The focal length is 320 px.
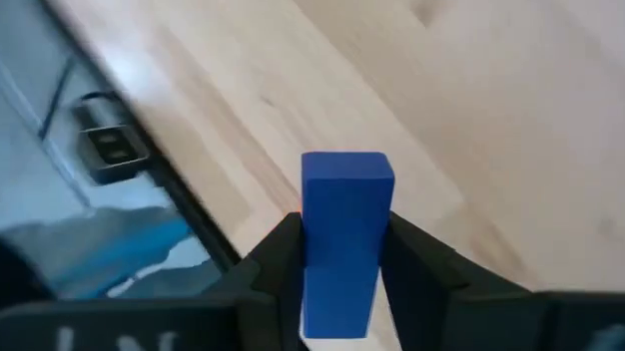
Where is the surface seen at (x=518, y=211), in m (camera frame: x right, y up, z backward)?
(0.116, -0.021, -0.180)

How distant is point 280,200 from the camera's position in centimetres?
25.7

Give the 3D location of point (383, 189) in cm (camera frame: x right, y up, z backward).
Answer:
(1.9, -0.4, -8.4)

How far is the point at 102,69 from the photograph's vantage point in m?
0.330

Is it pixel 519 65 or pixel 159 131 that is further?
pixel 159 131

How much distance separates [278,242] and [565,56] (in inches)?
6.74

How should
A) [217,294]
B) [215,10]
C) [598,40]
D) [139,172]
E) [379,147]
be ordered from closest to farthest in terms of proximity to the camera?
[217,294], [598,40], [379,147], [215,10], [139,172]

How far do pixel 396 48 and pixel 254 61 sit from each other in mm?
107

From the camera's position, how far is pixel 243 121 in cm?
25.8

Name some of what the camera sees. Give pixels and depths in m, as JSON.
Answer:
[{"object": "blue-purple block", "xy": [342, 234], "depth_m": 0.091}]

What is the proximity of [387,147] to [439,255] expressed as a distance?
0.141 meters

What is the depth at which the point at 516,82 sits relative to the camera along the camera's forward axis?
168 mm

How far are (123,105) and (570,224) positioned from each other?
1.227ft

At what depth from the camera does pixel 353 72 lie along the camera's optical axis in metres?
0.208

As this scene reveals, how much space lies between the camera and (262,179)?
26.1 centimetres

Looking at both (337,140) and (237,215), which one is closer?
(337,140)

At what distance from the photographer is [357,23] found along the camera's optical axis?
7.90 inches

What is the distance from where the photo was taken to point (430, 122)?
192 mm
